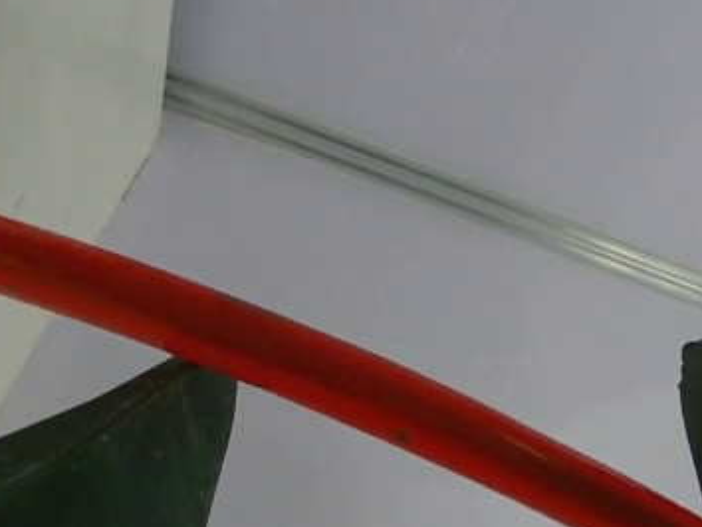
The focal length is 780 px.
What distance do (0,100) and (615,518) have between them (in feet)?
1.475

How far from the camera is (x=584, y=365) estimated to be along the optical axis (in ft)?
2.781

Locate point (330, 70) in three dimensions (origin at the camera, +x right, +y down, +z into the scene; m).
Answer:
(-0.021, -0.209, 0.851)

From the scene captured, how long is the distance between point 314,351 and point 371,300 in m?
0.715

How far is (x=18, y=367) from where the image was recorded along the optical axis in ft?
2.281

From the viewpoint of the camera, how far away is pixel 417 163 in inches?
36.38

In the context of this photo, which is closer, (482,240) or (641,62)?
(641,62)

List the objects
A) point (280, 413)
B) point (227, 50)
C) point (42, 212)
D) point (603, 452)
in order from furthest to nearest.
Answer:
point (227, 50), point (603, 452), point (280, 413), point (42, 212)

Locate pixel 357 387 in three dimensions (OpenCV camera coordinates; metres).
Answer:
(0.001, 0.019, 0.119)

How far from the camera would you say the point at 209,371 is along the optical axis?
13.9 centimetres

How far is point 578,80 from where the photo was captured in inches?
30.77

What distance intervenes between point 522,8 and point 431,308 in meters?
0.325

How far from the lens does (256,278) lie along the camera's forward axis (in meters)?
0.818

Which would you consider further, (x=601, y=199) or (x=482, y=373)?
(x=601, y=199)

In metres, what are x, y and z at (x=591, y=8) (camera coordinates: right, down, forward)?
(0.230, -0.244, 0.717)

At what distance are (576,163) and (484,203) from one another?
0.121 m

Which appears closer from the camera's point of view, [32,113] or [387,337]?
[32,113]

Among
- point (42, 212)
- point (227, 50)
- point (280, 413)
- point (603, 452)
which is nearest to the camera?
point (42, 212)

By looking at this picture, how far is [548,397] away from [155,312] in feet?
2.451

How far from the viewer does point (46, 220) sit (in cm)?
62.5

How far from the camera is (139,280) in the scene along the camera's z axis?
120 millimetres

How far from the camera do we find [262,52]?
0.857 meters

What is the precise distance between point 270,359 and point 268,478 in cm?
61.2
